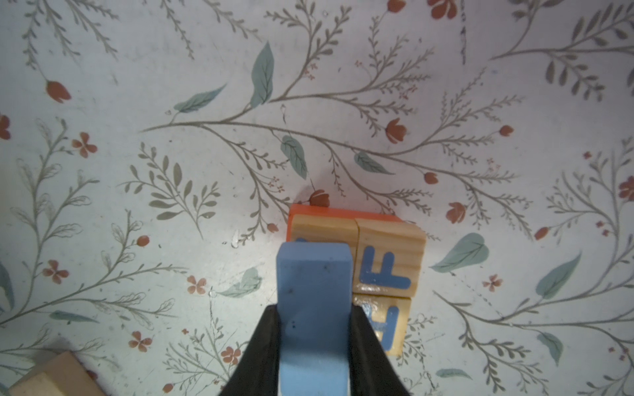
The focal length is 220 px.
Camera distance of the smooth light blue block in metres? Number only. 0.082
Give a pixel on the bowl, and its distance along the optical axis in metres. Not in view.
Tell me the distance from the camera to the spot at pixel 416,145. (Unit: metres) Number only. 0.119
